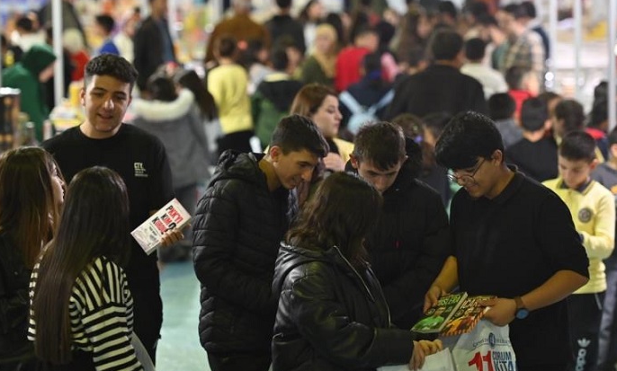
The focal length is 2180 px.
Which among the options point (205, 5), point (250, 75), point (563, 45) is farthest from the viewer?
point (205, 5)

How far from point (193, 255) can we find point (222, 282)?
215 mm

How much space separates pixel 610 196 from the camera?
10469mm

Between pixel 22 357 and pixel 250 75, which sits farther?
pixel 250 75

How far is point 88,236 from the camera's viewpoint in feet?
21.2

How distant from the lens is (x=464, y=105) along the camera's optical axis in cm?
1562

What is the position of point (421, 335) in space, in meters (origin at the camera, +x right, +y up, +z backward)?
(0.36, -0.48, -6.95)

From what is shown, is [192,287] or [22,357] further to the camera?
[192,287]

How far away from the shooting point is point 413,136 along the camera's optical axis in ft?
38.6

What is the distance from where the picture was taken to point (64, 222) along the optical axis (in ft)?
21.4

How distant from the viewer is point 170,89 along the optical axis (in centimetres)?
1724

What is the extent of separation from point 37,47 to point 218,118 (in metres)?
1.72

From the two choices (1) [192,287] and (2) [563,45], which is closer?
(1) [192,287]

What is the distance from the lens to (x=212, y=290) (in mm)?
7692

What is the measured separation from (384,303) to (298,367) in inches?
14.7

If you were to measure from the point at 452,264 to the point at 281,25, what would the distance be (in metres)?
20.4

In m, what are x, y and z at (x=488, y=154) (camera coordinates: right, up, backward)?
(0.61, 0.10, -7.34)

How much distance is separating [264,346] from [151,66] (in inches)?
604

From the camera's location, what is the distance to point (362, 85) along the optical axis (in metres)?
20.2

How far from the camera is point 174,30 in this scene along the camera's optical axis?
3087 centimetres

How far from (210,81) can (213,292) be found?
39.5 feet

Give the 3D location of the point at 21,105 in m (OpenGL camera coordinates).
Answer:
(-2.48, 0.69, -18.80)

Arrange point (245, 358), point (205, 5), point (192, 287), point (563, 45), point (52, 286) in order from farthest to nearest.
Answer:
point (205, 5) → point (563, 45) → point (192, 287) → point (245, 358) → point (52, 286)
